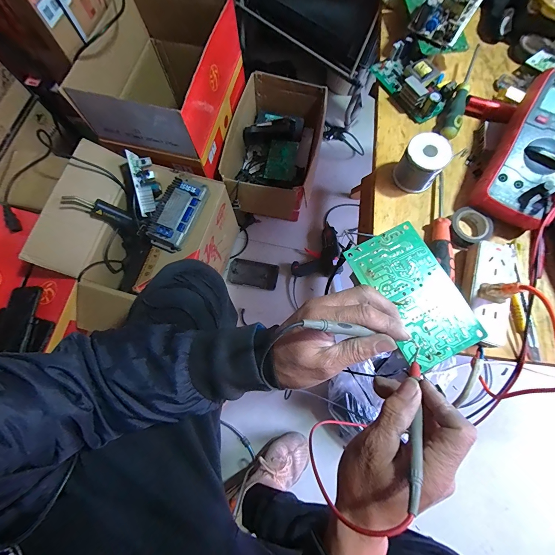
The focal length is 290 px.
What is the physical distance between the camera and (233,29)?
0.73 meters

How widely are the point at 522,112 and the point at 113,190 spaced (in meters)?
0.74

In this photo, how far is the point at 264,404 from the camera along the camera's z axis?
0.81 metres

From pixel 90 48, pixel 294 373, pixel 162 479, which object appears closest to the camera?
pixel 294 373

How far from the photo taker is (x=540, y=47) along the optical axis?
0.43 m

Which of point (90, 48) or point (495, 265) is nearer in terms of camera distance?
point (495, 265)

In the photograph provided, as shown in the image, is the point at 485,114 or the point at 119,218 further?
the point at 119,218

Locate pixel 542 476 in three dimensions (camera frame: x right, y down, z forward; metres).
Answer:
(0.692, 0.518, 0.751)

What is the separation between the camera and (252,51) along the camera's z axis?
1097mm

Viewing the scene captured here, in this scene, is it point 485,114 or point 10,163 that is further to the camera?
point 10,163

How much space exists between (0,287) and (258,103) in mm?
891

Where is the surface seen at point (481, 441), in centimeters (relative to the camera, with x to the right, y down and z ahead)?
(54.2, 43.5, 76.4)

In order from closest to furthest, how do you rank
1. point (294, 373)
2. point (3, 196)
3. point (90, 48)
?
point (294, 373), point (90, 48), point (3, 196)

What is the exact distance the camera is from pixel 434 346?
0.982ft

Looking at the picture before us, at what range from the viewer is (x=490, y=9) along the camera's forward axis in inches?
17.90

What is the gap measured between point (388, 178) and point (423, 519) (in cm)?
82.9

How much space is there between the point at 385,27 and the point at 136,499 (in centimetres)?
79.2

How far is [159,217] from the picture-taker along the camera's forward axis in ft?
2.09

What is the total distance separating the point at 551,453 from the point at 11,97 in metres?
1.61

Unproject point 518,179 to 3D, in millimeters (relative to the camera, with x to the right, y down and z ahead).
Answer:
(286, -116, 342)

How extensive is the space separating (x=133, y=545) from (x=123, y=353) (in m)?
0.24

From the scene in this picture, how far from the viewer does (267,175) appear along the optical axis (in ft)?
2.93

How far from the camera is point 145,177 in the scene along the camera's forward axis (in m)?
0.68
